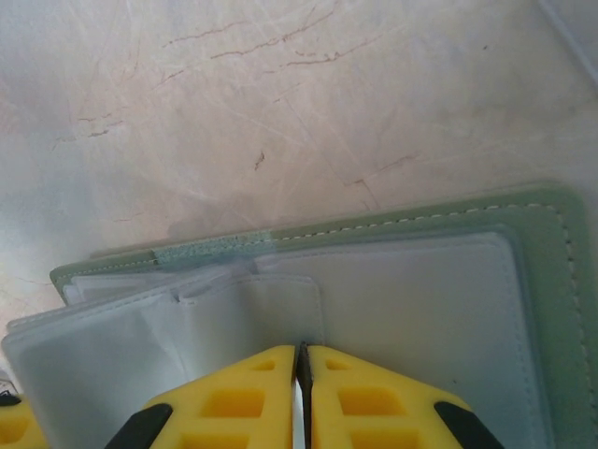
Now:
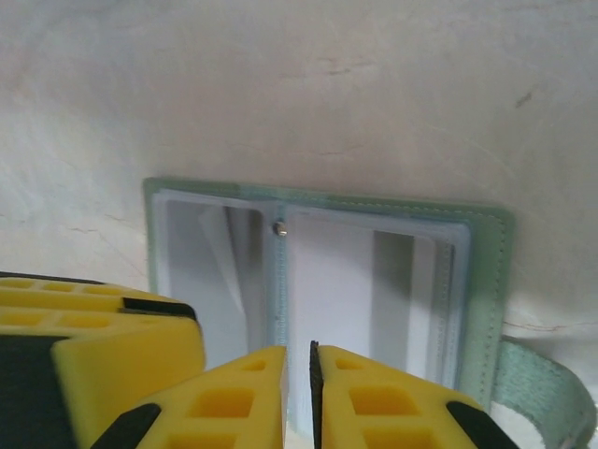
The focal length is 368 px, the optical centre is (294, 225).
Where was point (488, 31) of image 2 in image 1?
[206, 82]
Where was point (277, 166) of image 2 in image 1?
[86, 233]
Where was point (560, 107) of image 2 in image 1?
[293, 168]
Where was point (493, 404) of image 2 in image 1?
out of view
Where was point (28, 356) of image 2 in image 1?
moved
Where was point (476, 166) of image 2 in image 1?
[240, 233]
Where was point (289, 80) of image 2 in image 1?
[64, 143]
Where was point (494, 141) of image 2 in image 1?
[248, 207]
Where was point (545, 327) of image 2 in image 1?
hidden
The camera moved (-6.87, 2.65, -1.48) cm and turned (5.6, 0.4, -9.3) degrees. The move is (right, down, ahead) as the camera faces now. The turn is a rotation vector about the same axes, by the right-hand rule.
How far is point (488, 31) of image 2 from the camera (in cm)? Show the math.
In image 1: (206, 82)
Lens distortion: small
Without the rotation = (206, 82) rotated by (-5.6, -0.4, 9.3) degrees = (227, 110)
Parallax in x = 227 - 488 = -261 px
Pixels from centre = 227 - 294 = -67 px
Depth = (focal length * move right - pixels from centre * move ahead) / parallax = (368 * (-6.87) - (-67) * (-1.48)) / (-261) = (-2528.16 - 99.16) / (-261) = -2627.32 / (-261) = 10.1 cm
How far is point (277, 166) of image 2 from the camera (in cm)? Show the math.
In image 1: (86, 233)
Lens distortion: small
Without the rotation = (86, 233) rotated by (-5.6, -0.4, 9.3) degrees = (81, 235)
Parallax in x = 81 - 277 = -196 px
Pixels from centre = 81 - 294 = -213 px
Depth = (focal length * move right - pixels from centre * move ahead) / parallax = (368 * (-6.87) - (-213) * (-1.48)) / (-196) = (-2528.16 - 315.24) / (-196) = -2843.4 / (-196) = 14.5 cm
